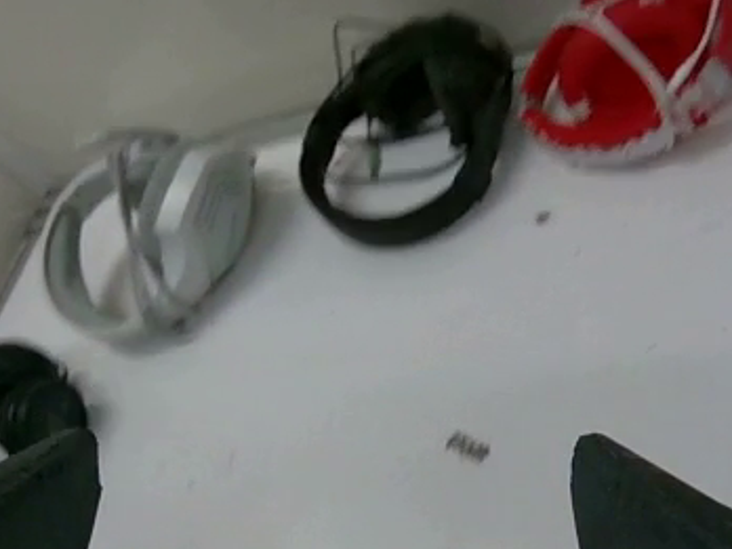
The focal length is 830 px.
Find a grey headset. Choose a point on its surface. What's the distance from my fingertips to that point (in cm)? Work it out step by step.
Where the fingertips would meet: at (330, 453), depth ~ 14.9 cm
Grey headset: at (184, 194), depth ~ 60.4 cm
Forward = object depth - fingertip depth = 60.4 - 14.9 = 45.5 cm
Right of the fingertips ~ -12.5 cm
Down from the fingertips ~ -13.1 cm
Total distance = sqrt(forward**2 + right**2 + down**2) = sqrt(45.5**2 + (-12.5)**2 + (-13.1)**2) = 49.0 cm
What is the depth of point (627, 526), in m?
0.12
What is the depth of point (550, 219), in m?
0.54
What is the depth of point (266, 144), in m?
0.78
